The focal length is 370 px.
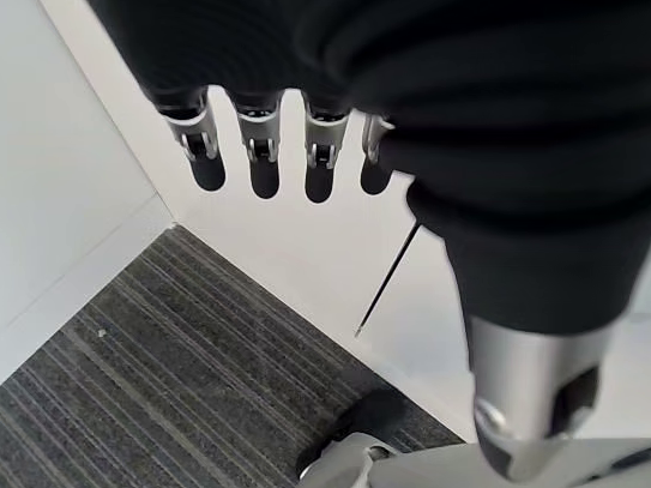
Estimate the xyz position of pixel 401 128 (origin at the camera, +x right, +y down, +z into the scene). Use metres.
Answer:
(0.012, -0.018, 0.062)

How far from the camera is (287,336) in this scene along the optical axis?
2.094 feet

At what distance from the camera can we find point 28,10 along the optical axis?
15.10 inches

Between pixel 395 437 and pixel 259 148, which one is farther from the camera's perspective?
pixel 395 437

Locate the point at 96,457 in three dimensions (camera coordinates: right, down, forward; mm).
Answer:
(-356, 332, 553)

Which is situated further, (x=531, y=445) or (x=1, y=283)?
(x=1, y=283)

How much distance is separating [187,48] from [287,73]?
0.060 feet

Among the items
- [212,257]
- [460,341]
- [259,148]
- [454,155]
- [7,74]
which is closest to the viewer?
[454,155]

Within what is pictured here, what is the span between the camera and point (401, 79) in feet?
0.174

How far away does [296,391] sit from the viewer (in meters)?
0.596

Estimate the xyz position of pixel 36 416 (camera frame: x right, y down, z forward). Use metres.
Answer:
(-0.468, 0.280, 0.580)

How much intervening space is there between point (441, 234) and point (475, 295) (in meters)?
0.014

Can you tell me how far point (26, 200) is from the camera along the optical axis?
0.482 meters

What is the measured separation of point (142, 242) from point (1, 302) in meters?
0.226

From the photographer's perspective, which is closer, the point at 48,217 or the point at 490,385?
the point at 490,385

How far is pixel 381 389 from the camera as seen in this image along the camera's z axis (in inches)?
23.51

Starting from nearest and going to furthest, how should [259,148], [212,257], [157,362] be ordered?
[259,148], [157,362], [212,257]

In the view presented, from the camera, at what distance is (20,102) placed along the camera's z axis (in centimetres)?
42.1

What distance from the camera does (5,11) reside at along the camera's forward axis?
370 mm

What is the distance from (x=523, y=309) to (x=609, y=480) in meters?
0.107

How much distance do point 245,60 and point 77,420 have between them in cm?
71.1

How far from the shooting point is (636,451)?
12.7cm

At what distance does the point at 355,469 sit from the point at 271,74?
0.270 meters
